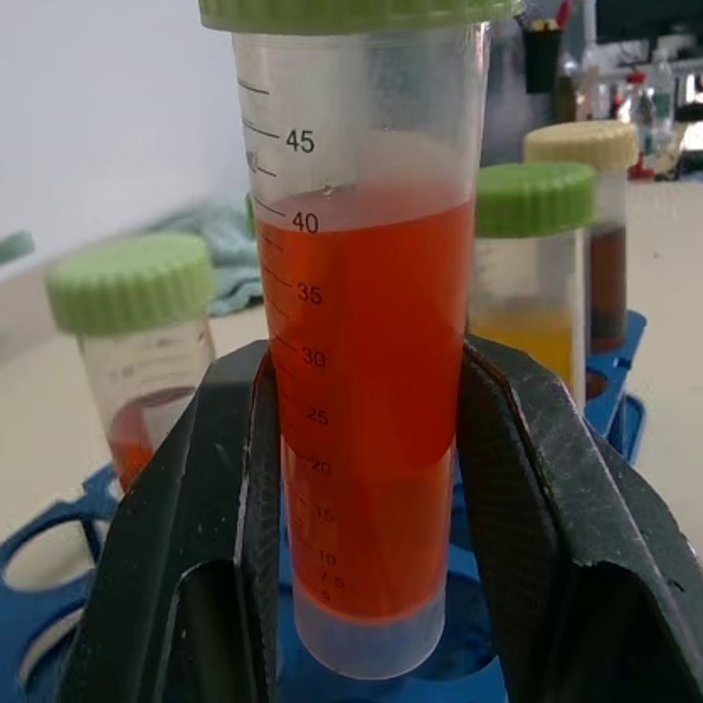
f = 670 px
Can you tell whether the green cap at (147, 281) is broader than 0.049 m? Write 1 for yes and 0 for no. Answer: 0
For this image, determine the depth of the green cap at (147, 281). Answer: ~130 mm.
